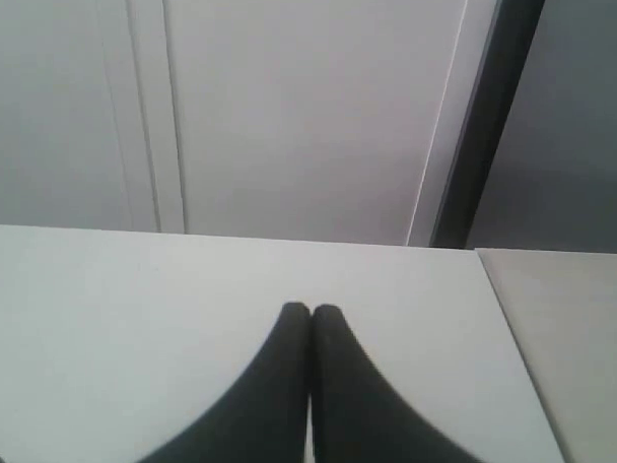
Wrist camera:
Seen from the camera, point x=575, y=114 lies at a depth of 79 centimeters.
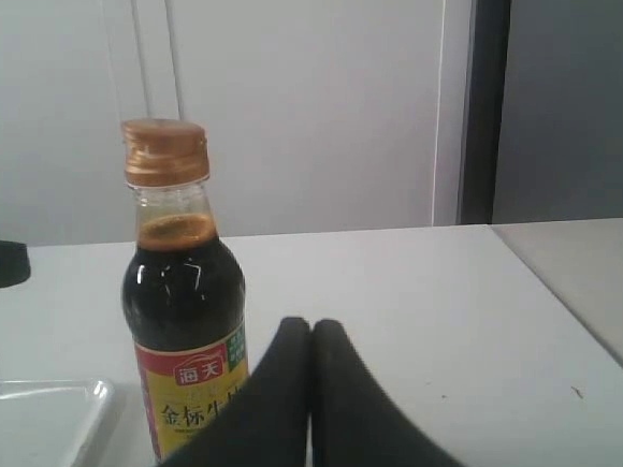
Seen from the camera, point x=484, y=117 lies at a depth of 92 centimeters.
